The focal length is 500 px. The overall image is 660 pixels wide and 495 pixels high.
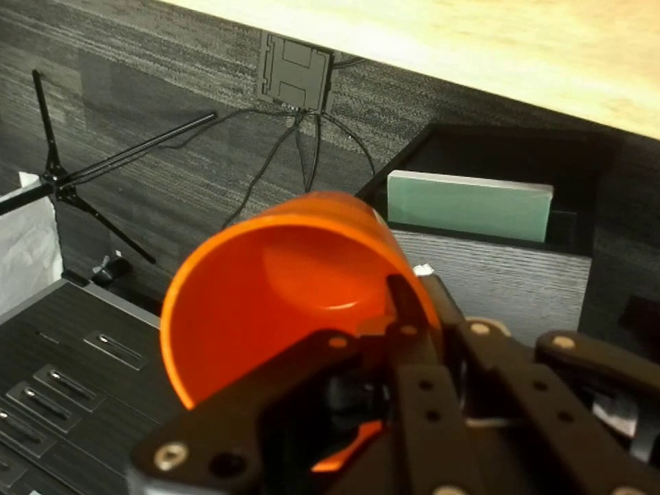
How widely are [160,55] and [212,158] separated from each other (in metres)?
0.280

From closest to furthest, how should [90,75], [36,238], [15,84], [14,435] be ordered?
[14,435] < [90,75] < [15,84] < [36,238]

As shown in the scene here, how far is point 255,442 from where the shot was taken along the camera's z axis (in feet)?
0.294

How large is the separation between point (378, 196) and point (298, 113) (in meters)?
0.502

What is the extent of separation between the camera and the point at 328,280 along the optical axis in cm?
21.7

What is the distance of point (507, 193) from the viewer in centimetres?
65.4

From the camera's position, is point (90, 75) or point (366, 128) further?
point (90, 75)

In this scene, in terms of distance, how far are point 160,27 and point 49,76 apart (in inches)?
18.41

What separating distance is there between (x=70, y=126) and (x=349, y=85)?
0.934 meters

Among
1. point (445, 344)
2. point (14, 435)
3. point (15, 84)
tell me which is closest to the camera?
point (445, 344)

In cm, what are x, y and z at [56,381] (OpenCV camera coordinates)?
(-71.6, 35.0, 130.3)

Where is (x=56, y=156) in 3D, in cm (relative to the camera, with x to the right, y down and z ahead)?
(-71.6, -23.9, 131.1)

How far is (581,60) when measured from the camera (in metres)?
0.254

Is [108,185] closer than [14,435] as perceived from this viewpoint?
No

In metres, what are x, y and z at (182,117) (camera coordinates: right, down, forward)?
(-0.387, -0.342, 1.317)

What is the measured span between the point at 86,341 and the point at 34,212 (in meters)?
0.573

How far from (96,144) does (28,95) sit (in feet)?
0.901

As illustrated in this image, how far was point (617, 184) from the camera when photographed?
3.136 ft

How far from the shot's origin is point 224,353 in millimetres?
177

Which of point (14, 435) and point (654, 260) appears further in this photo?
point (14, 435)

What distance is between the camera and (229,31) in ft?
3.770

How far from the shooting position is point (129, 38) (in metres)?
1.276

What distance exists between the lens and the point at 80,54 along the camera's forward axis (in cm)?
136.7
